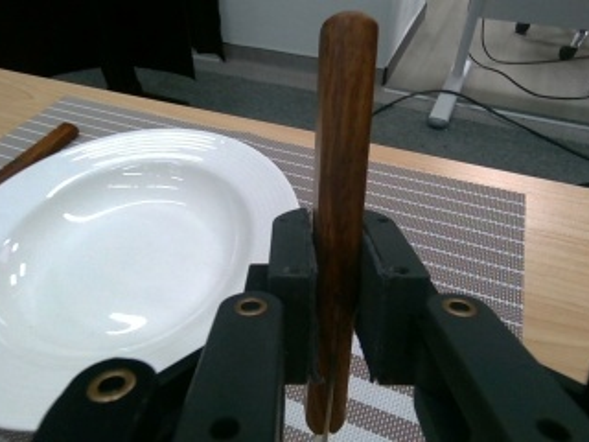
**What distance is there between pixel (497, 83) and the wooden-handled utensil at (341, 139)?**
1.915 metres

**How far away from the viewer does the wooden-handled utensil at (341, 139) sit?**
0.076 metres

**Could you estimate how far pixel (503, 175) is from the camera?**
0.306 metres

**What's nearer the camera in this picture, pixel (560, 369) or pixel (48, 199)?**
pixel (560, 369)

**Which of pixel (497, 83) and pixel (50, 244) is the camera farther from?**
pixel (497, 83)

